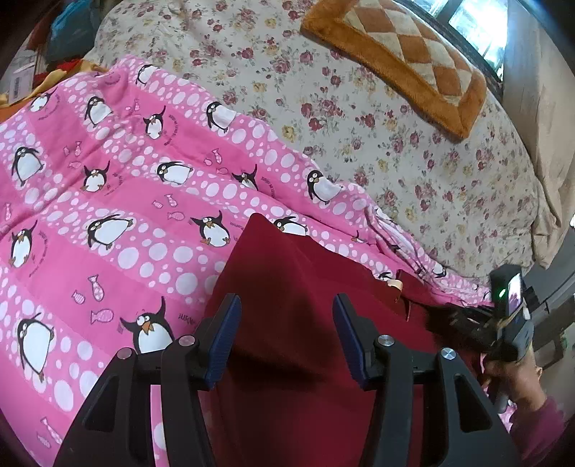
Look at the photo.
Input: How much further away from here is the floral bedspread at (359, 125) than the pink penguin blanket at (107, 223)? Answer in a sentence.
Output: That's about 15.5 cm.
Input: Relative to the camera, is the point at (315, 202) farther off than the point at (250, 226)?
Output: Yes.
Input: Tell me how far into the scene the point at (352, 221) sits, measured from the camera. Tell me briefly.
Output: Somewhere near 34.1 cm.
